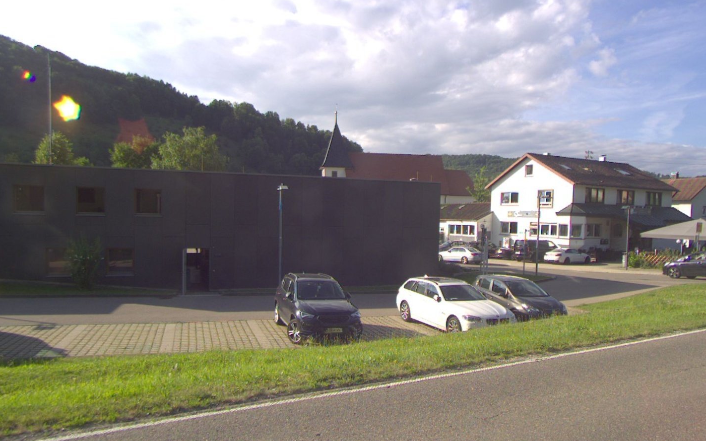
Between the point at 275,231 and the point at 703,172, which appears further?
the point at 703,172

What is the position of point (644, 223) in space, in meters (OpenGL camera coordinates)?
(28.77, -0.38, -49.39)

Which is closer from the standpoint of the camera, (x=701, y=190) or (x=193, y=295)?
(x=193, y=295)

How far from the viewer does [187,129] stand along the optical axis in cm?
6303

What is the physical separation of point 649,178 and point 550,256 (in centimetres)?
1989

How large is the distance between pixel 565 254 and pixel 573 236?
11.8 ft

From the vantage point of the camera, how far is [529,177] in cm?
5042

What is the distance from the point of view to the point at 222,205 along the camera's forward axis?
2434 cm

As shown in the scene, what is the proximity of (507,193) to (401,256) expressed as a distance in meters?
29.2

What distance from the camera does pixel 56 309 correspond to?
619 inches

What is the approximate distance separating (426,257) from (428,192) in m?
3.57

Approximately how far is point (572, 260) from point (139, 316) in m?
36.5

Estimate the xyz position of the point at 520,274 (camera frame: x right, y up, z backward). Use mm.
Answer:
(9550, -2993, -28218)

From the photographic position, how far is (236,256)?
2462 centimetres

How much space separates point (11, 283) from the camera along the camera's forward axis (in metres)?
19.9

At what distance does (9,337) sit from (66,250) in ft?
31.5

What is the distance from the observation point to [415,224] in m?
27.8

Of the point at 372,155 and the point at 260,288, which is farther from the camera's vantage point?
the point at 372,155

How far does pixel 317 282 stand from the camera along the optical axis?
14033 mm

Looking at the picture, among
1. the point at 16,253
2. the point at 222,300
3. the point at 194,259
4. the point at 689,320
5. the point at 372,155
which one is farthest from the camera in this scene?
the point at 372,155

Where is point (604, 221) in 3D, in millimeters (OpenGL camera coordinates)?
(24793, -155, -49301)

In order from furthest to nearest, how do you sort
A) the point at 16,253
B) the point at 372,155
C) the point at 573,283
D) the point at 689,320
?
1. the point at 372,155
2. the point at 573,283
3. the point at 16,253
4. the point at 689,320

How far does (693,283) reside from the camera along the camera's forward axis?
2253cm
